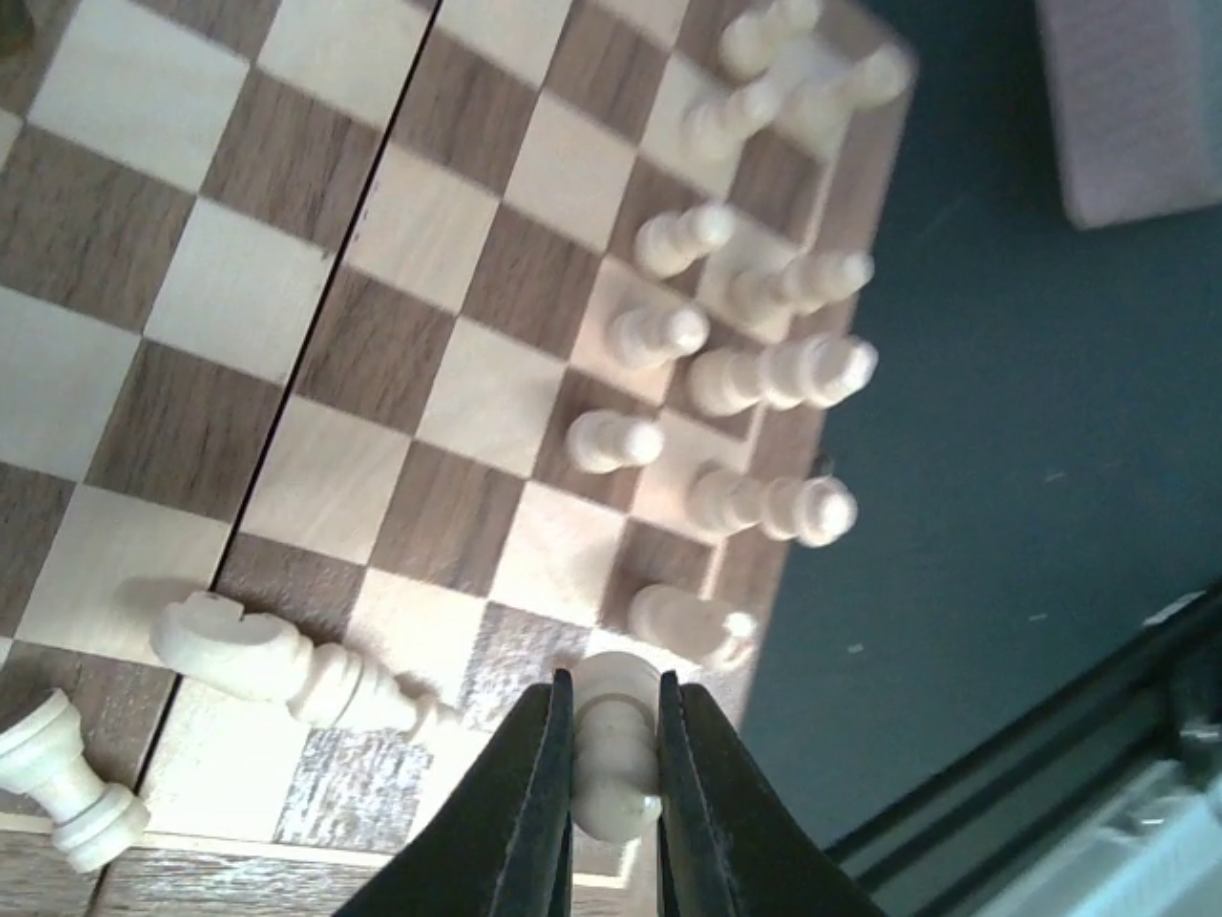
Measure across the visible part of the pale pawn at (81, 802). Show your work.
Physical size ≈ 3.0 cm
Endpoints: (16, 720), (121, 851)
Apparent size = sqrt((121 - 16)^2 + (851 - 720)^2) = 168 px
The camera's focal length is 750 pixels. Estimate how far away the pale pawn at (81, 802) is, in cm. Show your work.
Depth = focal length * physical size / apparent size = 750 * 3.0 / 168 = 13.4 cm
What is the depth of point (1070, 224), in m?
0.327
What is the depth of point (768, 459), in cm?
22.0
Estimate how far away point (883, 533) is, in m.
0.276
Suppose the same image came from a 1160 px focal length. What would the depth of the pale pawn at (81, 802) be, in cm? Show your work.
Depth = focal length * physical size / apparent size = 1160 * 3.0 / 168 = 20.7 cm
